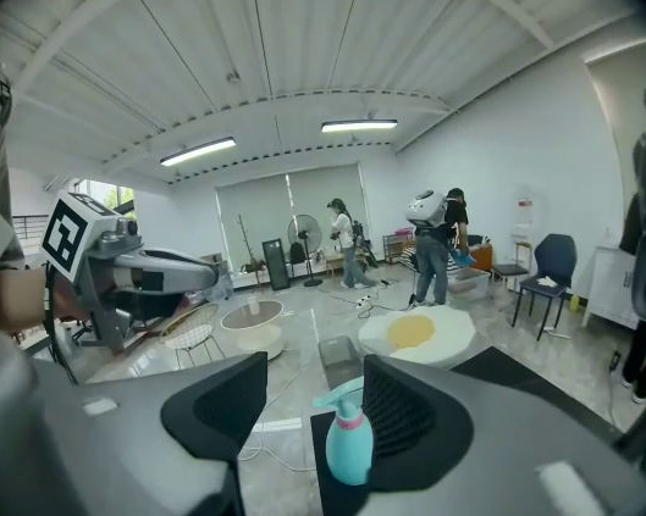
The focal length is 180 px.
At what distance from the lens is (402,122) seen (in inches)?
114.80

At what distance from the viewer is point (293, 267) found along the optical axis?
160.17 inches

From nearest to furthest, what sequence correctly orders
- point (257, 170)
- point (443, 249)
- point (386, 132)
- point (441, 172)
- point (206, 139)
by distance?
point (443, 249) < point (206, 139) < point (441, 172) < point (386, 132) < point (257, 170)

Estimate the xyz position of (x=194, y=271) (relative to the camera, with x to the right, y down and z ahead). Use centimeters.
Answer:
(-13.0, 1.3, 16.4)

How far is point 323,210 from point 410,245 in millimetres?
2090

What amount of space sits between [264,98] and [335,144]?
7.172 feet

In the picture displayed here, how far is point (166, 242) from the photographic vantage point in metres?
3.686

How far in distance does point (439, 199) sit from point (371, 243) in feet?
9.148

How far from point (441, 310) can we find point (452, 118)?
3.028 m

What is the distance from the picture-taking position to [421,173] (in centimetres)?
341.8

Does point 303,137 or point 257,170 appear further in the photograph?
point 257,170

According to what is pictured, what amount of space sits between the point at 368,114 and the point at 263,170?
2.456 meters

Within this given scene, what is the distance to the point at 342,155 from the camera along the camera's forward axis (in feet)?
13.021

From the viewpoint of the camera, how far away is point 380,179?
13.538ft

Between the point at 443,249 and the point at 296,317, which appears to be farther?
the point at 296,317

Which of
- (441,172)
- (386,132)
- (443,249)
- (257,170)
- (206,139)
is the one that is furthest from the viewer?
(257,170)

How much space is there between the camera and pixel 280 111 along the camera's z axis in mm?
1970

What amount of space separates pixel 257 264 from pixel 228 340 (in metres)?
2.249

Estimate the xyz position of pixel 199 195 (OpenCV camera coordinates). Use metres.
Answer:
(-2.838, -1.474, 3.699)

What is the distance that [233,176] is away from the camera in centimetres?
375.9

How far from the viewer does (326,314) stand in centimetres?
227.7

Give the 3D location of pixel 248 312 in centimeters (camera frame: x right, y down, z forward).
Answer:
(-74.8, 55.0, 172.7)

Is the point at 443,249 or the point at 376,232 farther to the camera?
the point at 376,232
